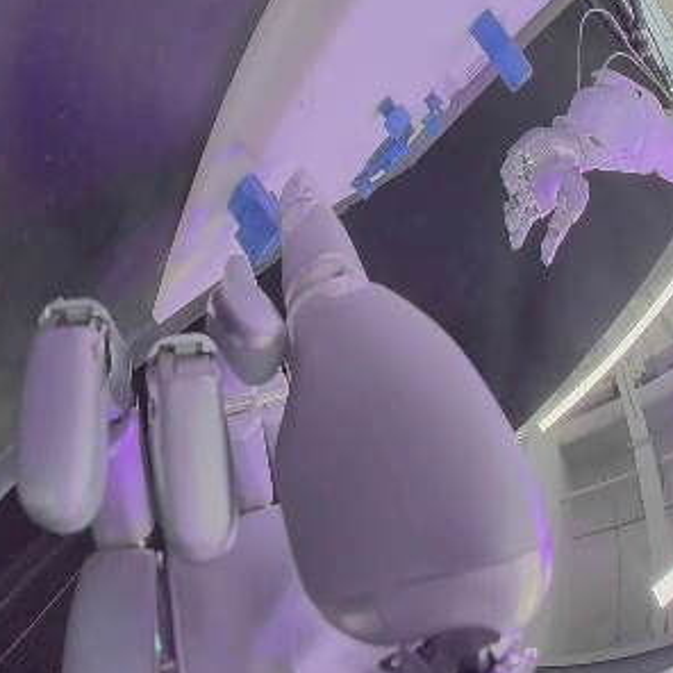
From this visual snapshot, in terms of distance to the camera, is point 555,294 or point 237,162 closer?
point 237,162

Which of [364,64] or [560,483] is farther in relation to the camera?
[560,483]

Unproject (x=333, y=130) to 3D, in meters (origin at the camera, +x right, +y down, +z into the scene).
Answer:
(-0.001, -0.070, 0.119)

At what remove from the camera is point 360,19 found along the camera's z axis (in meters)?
0.061

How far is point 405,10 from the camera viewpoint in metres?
0.070

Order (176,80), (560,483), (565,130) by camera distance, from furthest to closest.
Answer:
(560,483)
(565,130)
(176,80)

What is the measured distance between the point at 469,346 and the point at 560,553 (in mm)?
2112

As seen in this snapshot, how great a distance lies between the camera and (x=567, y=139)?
0.971 feet

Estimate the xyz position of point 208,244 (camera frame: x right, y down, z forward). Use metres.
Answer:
(-0.064, -0.037, 0.142)

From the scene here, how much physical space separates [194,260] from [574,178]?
41.8cm

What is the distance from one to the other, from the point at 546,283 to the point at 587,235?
261mm

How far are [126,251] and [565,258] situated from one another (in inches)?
57.48

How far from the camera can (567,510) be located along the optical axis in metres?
2.257

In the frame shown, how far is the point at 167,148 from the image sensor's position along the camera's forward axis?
7.5cm

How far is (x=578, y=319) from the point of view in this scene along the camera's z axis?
1144mm

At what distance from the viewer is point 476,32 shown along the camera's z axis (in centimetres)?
12.0

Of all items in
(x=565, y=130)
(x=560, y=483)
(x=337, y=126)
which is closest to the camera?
(x=337, y=126)

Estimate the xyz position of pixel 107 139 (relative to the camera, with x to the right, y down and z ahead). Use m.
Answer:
(-0.055, -0.037, 0.055)

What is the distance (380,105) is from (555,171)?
0.320m

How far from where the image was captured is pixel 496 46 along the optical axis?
11.9cm

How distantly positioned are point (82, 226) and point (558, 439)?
139.82 inches

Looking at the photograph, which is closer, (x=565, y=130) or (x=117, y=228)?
(x=117, y=228)

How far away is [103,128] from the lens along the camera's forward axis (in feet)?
0.169
